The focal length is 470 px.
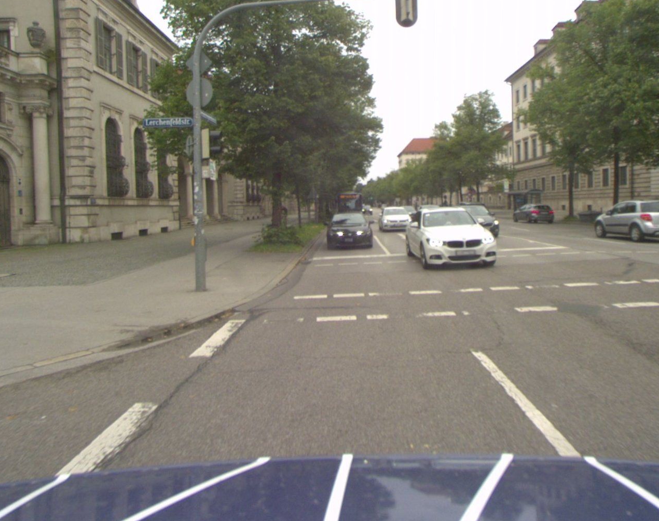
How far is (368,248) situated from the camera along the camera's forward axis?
1868 centimetres

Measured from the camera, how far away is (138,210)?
2628cm

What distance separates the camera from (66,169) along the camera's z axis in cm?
2107

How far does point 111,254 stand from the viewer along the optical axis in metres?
18.3

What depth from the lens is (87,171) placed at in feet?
69.2

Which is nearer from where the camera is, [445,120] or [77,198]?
[77,198]

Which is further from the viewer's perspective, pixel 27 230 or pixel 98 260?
pixel 27 230

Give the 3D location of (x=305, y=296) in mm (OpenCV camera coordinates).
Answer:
(-453, 693, 9455)

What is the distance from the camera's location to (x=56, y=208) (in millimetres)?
21332

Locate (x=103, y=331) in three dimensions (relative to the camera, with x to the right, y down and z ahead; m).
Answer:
(-3.34, 1.02, 7.26)

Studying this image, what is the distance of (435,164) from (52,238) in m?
57.9

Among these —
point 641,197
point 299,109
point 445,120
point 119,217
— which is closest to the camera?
point 299,109

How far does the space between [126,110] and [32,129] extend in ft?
17.0

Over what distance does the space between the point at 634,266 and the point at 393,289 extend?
225 inches

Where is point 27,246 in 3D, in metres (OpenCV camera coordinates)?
(-12.80, -0.66, 20.68)

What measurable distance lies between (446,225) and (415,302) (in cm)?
547

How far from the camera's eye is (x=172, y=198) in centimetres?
3095

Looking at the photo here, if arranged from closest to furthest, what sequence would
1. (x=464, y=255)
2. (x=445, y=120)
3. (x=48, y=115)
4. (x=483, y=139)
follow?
(x=464, y=255) < (x=48, y=115) < (x=483, y=139) < (x=445, y=120)

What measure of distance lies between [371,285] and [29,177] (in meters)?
18.0

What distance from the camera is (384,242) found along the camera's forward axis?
20.5 metres

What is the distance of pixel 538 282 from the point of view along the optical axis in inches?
365

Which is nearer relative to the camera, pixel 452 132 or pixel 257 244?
pixel 257 244

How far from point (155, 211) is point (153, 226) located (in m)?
1.06
